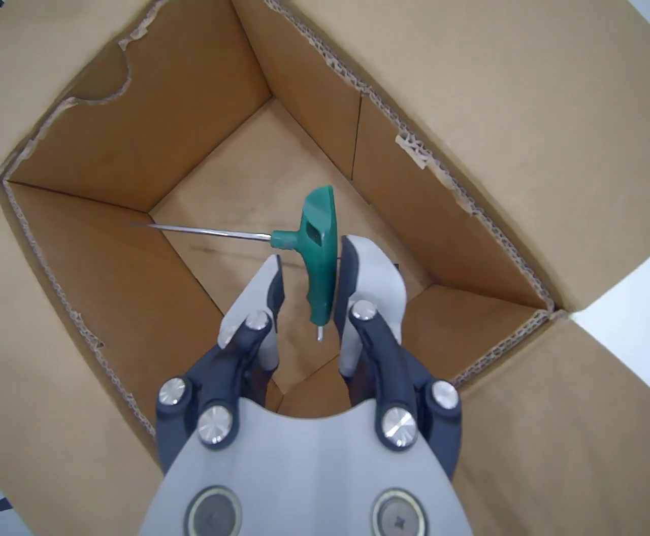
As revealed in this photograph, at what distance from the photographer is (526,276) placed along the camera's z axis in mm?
112

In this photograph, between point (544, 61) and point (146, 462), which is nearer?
point (544, 61)

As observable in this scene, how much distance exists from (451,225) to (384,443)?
126 millimetres

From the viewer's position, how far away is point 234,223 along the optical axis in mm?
291

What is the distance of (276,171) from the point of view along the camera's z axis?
28.4cm

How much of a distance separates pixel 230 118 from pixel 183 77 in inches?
2.82

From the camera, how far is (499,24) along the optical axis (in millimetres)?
101

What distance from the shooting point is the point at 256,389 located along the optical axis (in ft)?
0.255

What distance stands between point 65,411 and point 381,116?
259 millimetres

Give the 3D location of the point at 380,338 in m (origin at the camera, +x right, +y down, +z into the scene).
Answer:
(0.020, 0.026, 0.077)

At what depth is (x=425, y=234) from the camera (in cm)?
19.2

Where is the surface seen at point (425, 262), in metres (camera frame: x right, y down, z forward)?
(0.109, 0.004, 0.246)

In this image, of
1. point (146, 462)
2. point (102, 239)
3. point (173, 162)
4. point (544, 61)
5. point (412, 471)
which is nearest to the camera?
point (412, 471)

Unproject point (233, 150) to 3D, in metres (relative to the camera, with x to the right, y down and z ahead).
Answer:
(-0.103, -0.131, 0.290)

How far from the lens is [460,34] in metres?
0.105

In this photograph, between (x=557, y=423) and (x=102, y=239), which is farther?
(x=102, y=239)

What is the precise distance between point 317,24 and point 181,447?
0.184m

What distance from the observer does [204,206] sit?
0.295 metres

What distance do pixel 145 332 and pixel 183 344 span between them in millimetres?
33

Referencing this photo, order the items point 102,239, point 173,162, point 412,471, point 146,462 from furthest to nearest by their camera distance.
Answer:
point 173,162 > point 102,239 > point 146,462 > point 412,471

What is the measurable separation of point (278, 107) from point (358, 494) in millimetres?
333

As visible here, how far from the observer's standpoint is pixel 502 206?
107 mm

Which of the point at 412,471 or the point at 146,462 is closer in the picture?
the point at 412,471
